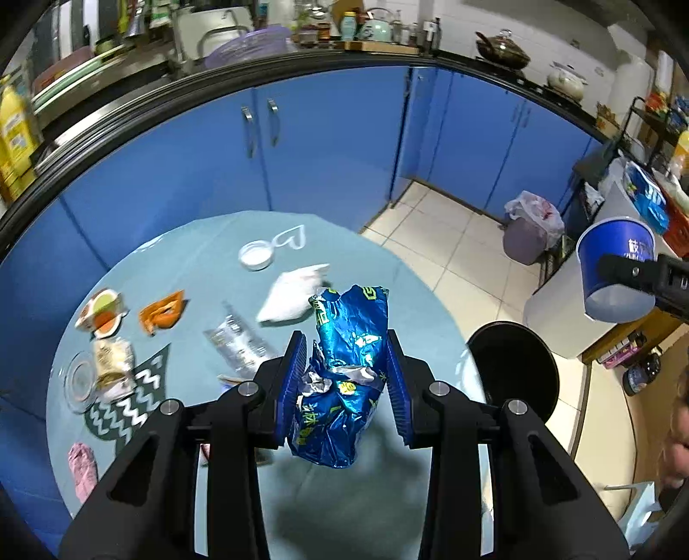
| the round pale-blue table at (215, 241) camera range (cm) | 32.9 |
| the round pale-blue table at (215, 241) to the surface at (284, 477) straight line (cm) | 29.2 |
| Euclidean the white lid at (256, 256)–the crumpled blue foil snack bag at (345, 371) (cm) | 23.6 |
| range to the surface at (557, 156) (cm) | 86.2 |
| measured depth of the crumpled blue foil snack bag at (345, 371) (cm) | 9.5 |
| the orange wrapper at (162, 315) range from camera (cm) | 24.2 |
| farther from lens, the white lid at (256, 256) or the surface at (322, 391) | white lid at (256, 256) |
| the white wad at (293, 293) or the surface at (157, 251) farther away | surface at (157, 251) |
